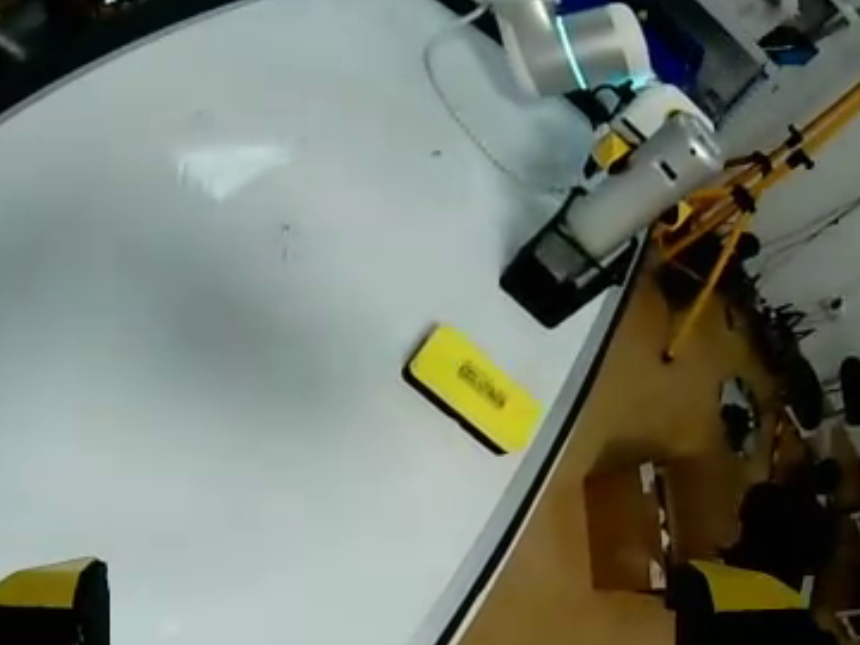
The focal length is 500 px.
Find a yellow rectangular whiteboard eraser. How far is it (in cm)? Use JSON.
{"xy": [445, 371], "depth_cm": 37.7}
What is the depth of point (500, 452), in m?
0.383
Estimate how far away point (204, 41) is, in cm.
45.3
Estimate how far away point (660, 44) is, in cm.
138.5
